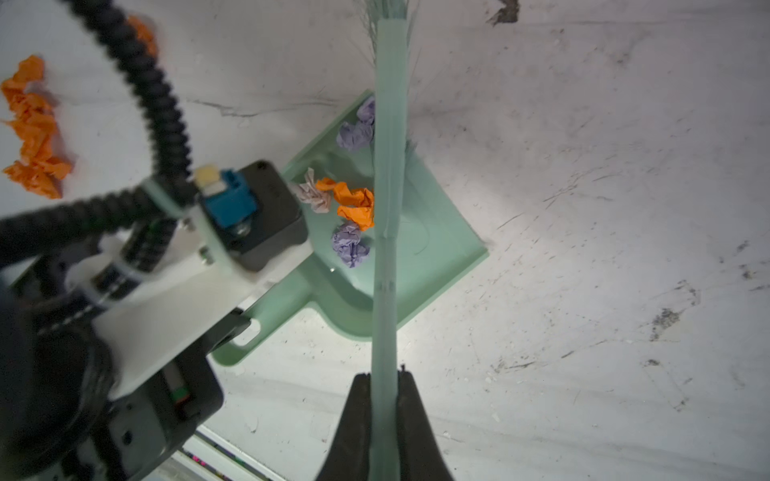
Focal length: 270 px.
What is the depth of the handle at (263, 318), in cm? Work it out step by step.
Real span ≈ 2.4 cm
Edge pixels: (252, 305), (274, 331)
Apparent span = √((274 − 252)² + (331 − 305)²) = 34 px
Depth = focal length × real span ÷ apparent span = 270 × 2.4 ÷ 34 = 19.1 cm
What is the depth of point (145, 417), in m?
0.103
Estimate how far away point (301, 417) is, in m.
0.260
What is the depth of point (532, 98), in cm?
19.1
